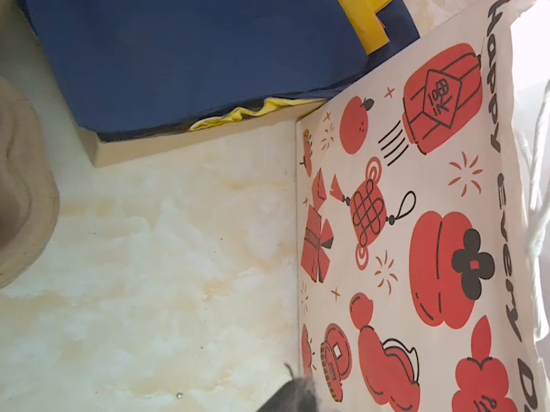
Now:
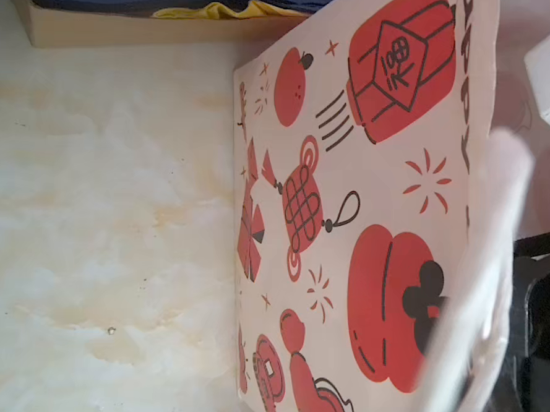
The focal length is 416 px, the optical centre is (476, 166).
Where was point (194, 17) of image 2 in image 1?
[222, 123]
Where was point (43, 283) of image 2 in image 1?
[122, 362]
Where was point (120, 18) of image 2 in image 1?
[164, 136]
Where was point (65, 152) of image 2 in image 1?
[127, 249]
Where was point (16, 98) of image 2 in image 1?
[86, 212]
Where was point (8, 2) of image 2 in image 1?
[72, 134]
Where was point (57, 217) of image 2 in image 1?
[127, 305]
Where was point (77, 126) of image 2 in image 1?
[135, 226]
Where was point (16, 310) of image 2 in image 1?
[103, 388]
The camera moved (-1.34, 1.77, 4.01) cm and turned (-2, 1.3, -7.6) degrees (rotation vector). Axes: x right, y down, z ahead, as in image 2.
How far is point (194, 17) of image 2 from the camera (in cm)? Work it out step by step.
Match in image 1: (222, 123)
Lens distortion: small, but non-square pixels can throw off triangulation
Depth ≈ 22.8 cm
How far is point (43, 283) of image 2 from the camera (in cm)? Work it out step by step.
Match in image 1: (122, 362)
Lens distortion: small, but non-square pixels can throw off triangulation
Depth ≈ 21.6 cm
